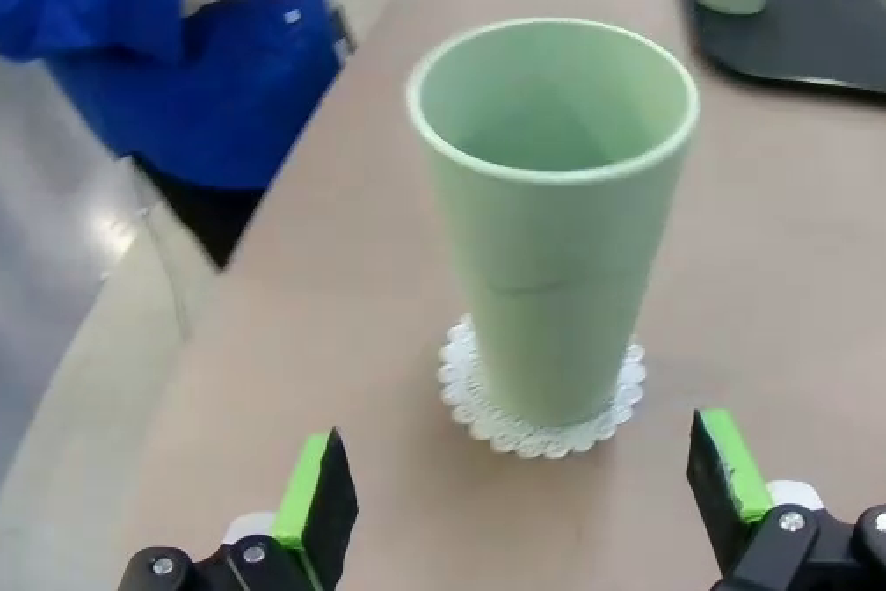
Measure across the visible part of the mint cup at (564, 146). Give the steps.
True span ≈ 12.5 cm
Opposite edges: (529, 19), (623, 353)
Span in pixels = √((623 − 529)² + (353 − 19)²) = 347 px
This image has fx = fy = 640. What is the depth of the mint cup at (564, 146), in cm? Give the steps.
Depth = focal length × true span / span in pixels = 640 × 12.5 / 347 = 23.1 cm
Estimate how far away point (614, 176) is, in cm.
15.7
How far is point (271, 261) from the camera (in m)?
0.34
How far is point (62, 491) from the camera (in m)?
1.06
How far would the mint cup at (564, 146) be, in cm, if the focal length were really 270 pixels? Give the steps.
Depth = focal length × true span / span in pixels = 270 × 12.5 / 347 = 9.7 cm
